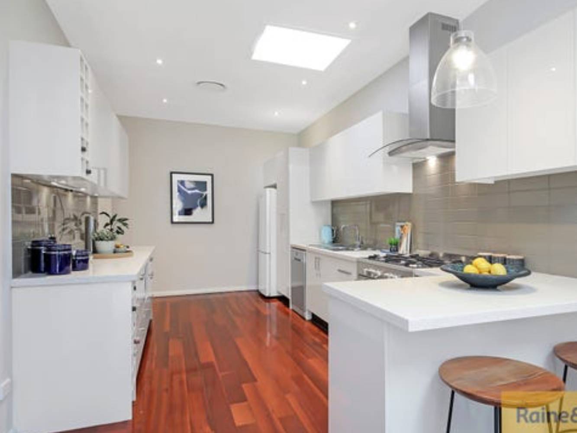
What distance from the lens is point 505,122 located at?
198 centimetres

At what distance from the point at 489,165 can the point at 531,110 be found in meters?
0.37

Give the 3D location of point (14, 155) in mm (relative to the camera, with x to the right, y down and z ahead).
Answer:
(-1594, -356, 1957)

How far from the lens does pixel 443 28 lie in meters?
2.61

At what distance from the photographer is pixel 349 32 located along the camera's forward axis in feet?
9.37

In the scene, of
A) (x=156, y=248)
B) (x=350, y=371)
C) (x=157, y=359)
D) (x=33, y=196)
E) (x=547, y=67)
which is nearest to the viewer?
(x=350, y=371)

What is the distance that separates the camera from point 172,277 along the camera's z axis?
531 centimetres

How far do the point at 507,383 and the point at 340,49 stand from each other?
2931mm

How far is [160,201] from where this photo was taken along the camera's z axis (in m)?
5.29

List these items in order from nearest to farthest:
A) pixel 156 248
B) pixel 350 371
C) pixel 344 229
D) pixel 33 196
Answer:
pixel 350 371 < pixel 33 196 < pixel 344 229 < pixel 156 248

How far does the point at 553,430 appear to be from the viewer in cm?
144

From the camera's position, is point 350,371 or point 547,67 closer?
point 350,371

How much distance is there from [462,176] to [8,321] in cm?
288

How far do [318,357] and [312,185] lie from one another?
90.7 inches

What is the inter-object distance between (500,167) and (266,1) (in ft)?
6.47

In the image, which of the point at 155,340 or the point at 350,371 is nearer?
the point at 350,371

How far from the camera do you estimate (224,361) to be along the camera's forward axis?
2.90 meters

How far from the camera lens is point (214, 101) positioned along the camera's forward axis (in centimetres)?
451

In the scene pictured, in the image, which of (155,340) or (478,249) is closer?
(478,249)

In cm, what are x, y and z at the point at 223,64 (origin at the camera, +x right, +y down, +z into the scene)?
(-67, -156, 346)

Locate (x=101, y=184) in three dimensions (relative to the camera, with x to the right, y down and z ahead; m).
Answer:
(-1.59, -0.27, 2.86)

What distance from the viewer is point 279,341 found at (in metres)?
3.34

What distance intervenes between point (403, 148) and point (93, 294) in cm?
247
